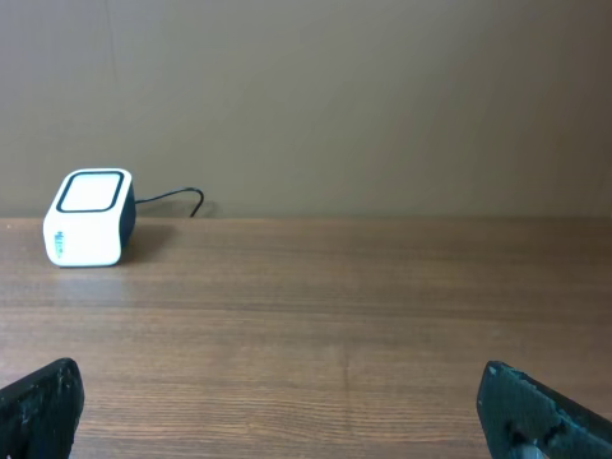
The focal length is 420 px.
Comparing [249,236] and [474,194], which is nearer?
[249,236]

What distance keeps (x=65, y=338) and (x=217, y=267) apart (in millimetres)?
178

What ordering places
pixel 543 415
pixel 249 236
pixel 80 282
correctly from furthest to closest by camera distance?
pixel 249 236
pixel 80 282
pixel 543 415

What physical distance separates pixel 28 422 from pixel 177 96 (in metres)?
0.55

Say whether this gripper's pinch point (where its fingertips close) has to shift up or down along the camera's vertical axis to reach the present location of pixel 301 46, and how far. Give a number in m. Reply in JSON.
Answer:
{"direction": "up", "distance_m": 0.274}

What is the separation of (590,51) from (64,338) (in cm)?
70.9

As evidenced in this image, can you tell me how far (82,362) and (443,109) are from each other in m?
0.53

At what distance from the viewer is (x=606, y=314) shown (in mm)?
433

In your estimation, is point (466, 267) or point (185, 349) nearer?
point (185, 349)

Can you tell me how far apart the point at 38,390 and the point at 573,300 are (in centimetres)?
50.4

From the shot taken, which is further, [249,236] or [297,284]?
[249,236]

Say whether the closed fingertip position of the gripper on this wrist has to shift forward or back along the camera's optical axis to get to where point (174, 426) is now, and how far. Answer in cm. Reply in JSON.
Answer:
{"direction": "forward", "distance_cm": 19.7}

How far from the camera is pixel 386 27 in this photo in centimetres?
53.4

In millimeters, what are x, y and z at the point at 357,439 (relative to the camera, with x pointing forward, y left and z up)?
(290, -36, -146)

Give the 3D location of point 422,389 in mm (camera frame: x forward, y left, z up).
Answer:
(333, -92, -127)

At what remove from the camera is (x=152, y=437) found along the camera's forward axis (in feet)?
0.93

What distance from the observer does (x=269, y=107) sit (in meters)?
0.57

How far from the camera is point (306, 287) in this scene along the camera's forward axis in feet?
1.50

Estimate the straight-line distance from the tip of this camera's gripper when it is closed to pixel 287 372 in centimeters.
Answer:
26.3

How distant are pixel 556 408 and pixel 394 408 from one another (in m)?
0.27

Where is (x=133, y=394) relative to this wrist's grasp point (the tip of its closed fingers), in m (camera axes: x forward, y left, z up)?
(0.220, 0.129, -0.095)

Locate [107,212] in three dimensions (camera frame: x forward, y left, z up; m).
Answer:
(0.476, 0.235, 0.020)

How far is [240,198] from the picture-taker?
2.062 ft

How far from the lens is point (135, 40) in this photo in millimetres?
525

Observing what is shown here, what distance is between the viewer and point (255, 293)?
17.47 inches

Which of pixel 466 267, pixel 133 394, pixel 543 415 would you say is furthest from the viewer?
pixel 466 267

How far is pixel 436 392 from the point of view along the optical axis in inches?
13.04
